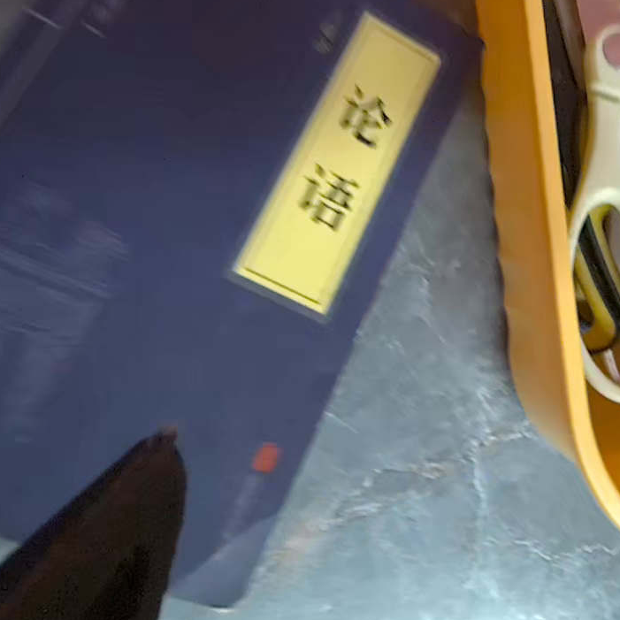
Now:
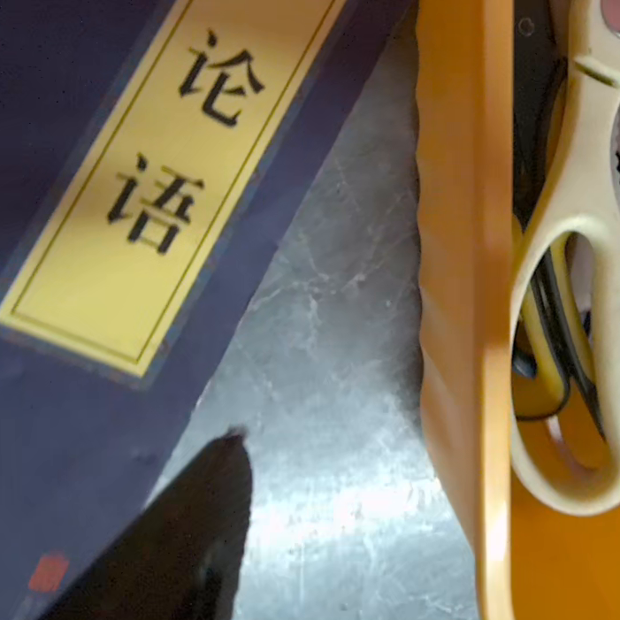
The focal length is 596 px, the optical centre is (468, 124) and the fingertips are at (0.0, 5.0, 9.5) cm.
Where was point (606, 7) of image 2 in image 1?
[606, 52]
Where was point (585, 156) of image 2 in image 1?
[606, 148]
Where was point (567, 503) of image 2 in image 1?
out of view
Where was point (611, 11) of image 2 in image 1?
[610, 54]
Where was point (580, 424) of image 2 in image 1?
out of view
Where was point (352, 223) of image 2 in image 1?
[448, 224]
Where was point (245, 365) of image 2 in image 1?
[381, 327]
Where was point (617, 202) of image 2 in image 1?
out of view
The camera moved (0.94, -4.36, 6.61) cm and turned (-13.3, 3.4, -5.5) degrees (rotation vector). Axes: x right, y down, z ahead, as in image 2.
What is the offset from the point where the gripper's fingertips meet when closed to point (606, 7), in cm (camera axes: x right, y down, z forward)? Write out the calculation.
Match in image 1: (606, 52)
Lens distortion: small
With the camera's turn undone = (606, 52) rotated by (13.3, -3.4, 5.5) degrees = (589, -80)
Parallax in y = -80 - 7 = -87 px
Pixels from centre = -80 - 124 = -204 px
Depth = (focal length * move down - pixels from centre * move ahead) / parallax = (596 * (-4.36) - (-204) * 6.61) / (-87) = (-2598.56 - (-1348.44)) / (-87) = -1250.12 / (-87) = 14.4 cm
Right of the camera: about 3.3 cm
Down from the camera: about -2.6 cm
Offset = (right, down, depth) - fingertips = (3.3, -2.6, 14.4) - (0.0, 5.0, 9.5) = (3.3, -7.6, 4.9) cm
Is that point where the fingertips would close? no
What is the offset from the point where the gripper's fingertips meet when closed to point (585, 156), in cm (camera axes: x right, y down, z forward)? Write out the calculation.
Match in image 1: (606, 148)
Lens distortion: small
With the camera's turn undone = (606, 148) rotated by (13.3, -3.4, 5.5) degrees = (575, 21)
Parallax in y = 21 - 156 = -135 px
Pixels from centre = 21 - 124 = -103 px
Depth = (focal length * move down - pixels from centre * move ahead) / parallax = (596 * (-4.36) - (-103) * 6.61) / (-135) = (-2598.56 - (-680.83)) / (-135) = -1917.73 / (-135) = 14.2 cm
Right of the camera = (x - centre x) * depth / focal length = (585 - 468) * 14.2 / 596 = 2.8 cm
Down from the camera = (y - centre y) * depth / focal length = (156 - 124) * 14.2 / 596 = 0.8 cm
Offset = (right, down, depth) - fingertips = (2.8, 0.8, 14.2) - (0.0, 5.0, 9.5) = (2.8, -4.2, 4.7) cm
Is that point where the fingertips would close? no
